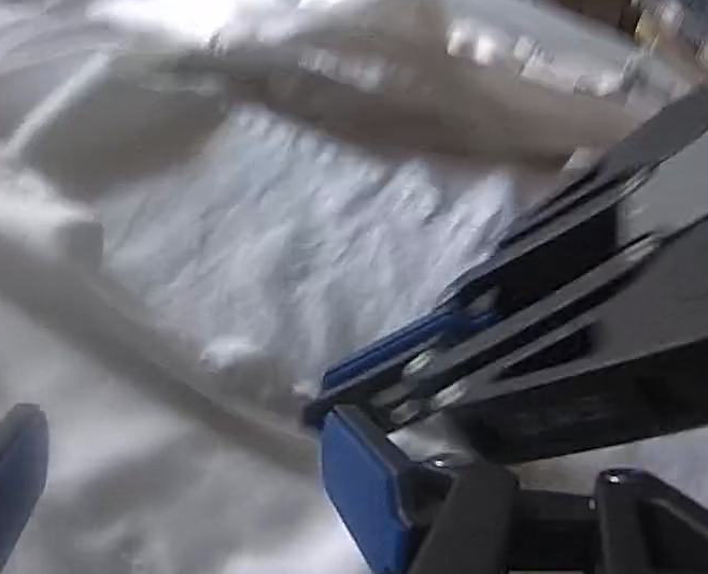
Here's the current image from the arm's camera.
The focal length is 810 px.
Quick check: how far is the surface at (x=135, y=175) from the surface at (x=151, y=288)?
7.6cm
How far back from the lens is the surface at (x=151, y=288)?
24.8cm
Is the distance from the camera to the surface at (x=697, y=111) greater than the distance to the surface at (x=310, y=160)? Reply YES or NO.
NO
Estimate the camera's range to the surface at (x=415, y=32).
42.4cm
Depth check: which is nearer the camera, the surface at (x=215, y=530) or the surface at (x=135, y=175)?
the surface at (x=215, y=530)
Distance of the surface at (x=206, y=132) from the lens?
35.6cm
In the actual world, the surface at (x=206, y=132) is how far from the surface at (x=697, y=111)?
22.3cm
